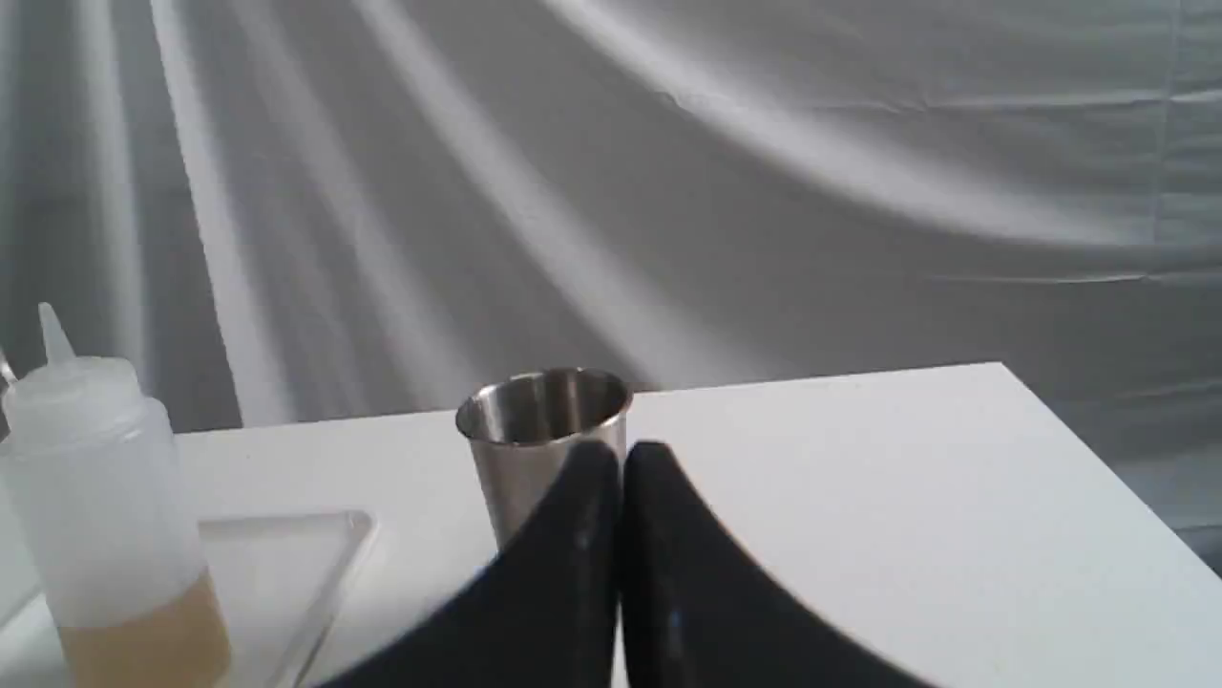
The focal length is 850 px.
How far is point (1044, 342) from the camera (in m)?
0.99
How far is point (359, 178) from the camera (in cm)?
101.9
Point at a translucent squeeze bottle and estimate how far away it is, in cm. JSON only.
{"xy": [91, 474], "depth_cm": 38.1}
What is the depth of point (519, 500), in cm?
41.3
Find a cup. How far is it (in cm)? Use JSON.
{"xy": [554, 409], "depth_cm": 46.5}
